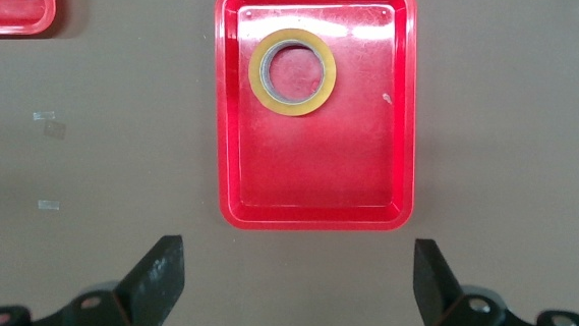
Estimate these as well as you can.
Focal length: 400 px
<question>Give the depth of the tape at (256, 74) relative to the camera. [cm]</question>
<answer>50.2</answer>
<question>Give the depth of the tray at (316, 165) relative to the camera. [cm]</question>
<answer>55.9</answer>
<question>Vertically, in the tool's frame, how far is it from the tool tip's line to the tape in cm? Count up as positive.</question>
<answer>5.8</answer>
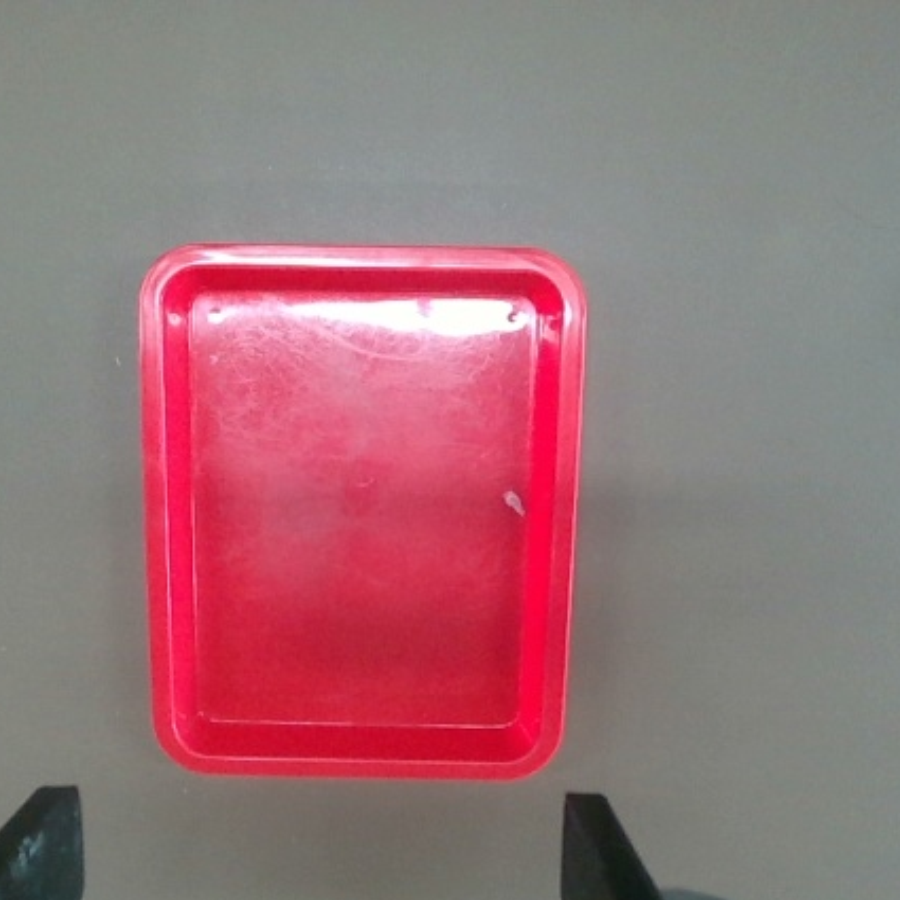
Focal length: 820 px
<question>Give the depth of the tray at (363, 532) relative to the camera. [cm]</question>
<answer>53.3</answer>
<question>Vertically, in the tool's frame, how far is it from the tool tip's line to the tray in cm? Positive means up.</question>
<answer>0.3</answer>
